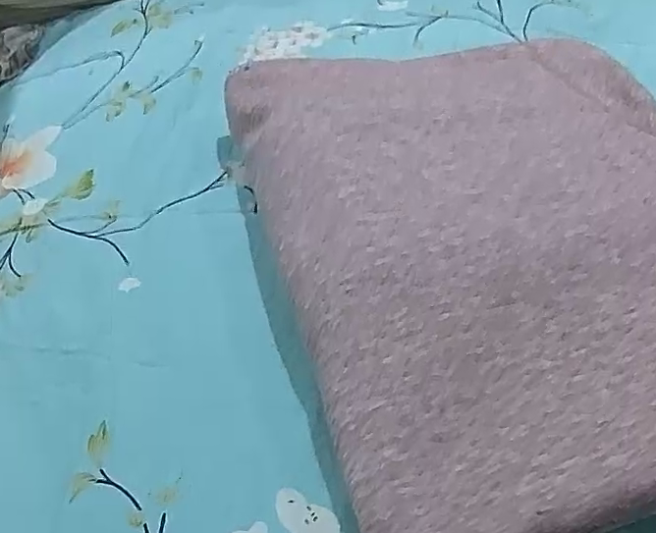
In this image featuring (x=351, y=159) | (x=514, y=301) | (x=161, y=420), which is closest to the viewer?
(x=514, y=301)

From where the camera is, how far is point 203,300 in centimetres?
29.3

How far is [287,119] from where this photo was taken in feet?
1.027

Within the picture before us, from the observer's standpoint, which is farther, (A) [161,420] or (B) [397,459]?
(A) [161,420]

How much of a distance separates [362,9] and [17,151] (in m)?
0.316

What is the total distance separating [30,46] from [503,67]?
50.4 cm

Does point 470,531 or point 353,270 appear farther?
point 353,270

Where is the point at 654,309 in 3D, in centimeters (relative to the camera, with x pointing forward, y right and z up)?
(21.3, 12.8, -1.2)

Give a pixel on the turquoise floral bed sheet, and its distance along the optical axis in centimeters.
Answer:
[5, 415], 25.3 centimeters

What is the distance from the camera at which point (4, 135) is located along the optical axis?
0.474 meters

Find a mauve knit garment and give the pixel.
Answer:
[535,297]

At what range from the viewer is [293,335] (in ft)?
0.878

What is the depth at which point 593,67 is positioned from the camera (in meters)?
0.342

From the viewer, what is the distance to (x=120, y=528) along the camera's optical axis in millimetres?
204

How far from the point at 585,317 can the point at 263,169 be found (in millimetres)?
174

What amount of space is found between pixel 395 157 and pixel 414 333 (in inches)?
4.07

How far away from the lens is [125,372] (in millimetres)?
264

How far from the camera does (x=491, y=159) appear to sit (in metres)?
0.280

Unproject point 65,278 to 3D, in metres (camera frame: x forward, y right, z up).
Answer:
(0.322, -0.148, -0.002)
